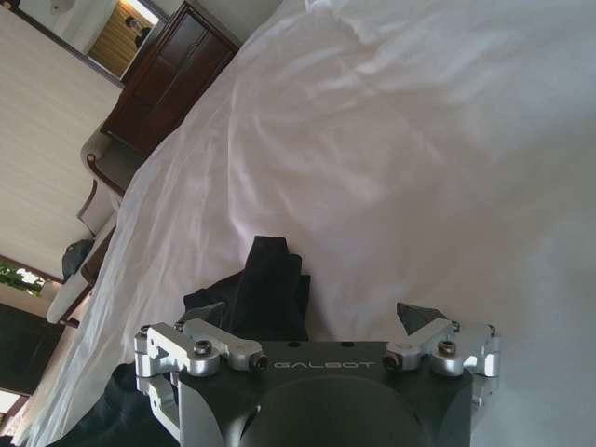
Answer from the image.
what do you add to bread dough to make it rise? yeast
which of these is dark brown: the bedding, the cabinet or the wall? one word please cabinet
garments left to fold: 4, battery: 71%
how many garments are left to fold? 4 garments
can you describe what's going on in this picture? the camera looks out past a gripper over a big stretch of white fabric, like a bed, with some bunched black cloth near the jaws. off to the upper left there's a dark wooden cabinet, some seating and a mirror, all tilted because of the camera angle.
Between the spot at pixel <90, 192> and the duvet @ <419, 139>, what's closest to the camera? duvet @ <419, 139>
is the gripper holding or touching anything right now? it's right up against some black cloth, but it's hard to tell if it's actually gripping it.
